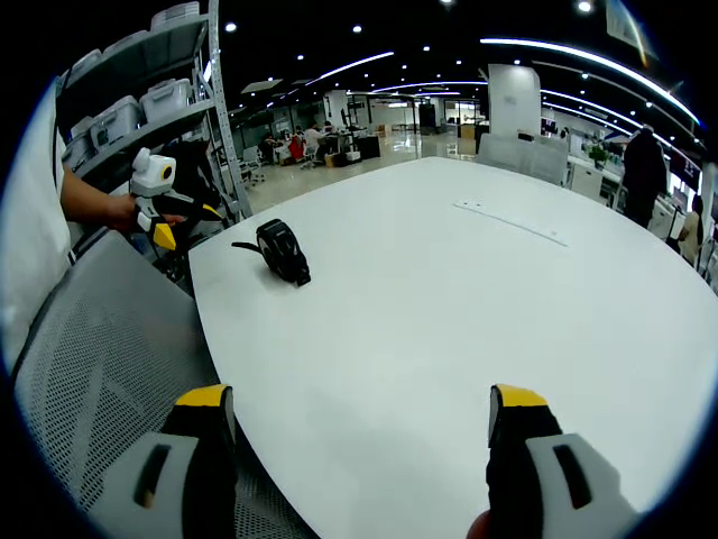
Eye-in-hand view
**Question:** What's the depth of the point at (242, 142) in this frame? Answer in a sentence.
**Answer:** The range from the camera to the point at (242, 142) is 186.8in.

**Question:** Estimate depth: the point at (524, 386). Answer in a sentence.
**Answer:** The depth of the point at (524, 386) is 6.9in.

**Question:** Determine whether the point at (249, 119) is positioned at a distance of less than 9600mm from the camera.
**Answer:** yes

